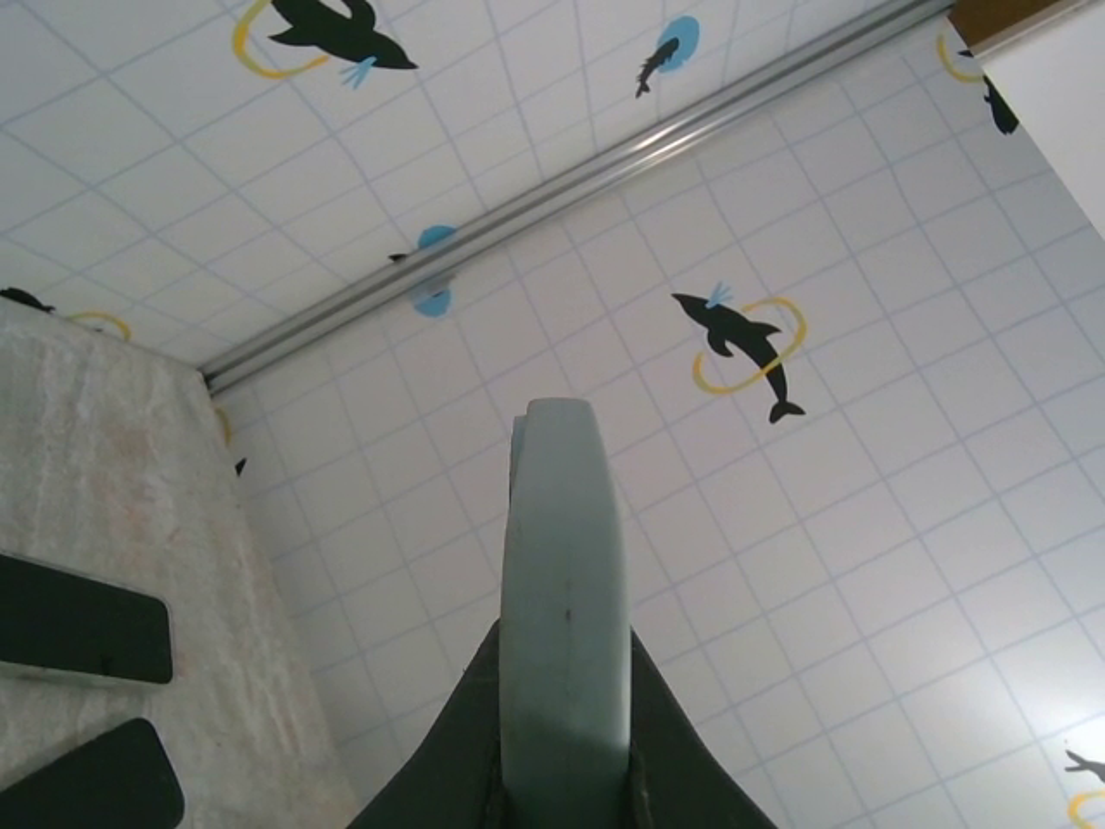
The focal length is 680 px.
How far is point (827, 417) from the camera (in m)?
0.719
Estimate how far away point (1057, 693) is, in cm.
65.0
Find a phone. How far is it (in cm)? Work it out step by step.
Location: (71, 626)
Edge pixels: (80, 680), (89, 578)
Size in the image = sqrt((89 - 80)^2 + (680 - 578)^2) = 102 px
Physical size ≈ 6.9 cm
Depth = focal length * physical size / size in the image = 680 * 6.9 / 102 = 46.0 cm
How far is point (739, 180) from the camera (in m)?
0.770
